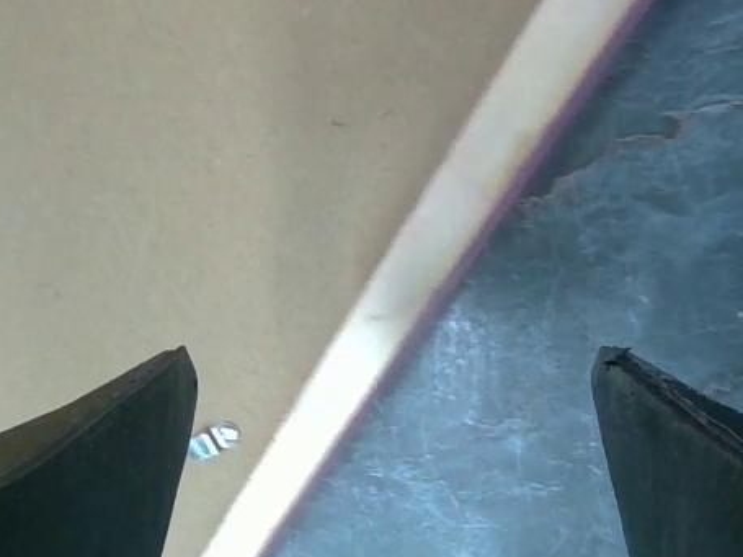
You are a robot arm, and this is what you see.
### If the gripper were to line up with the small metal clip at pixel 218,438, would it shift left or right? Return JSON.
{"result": "left"}

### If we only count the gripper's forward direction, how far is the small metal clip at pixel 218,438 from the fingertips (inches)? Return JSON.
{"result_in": 1.1}

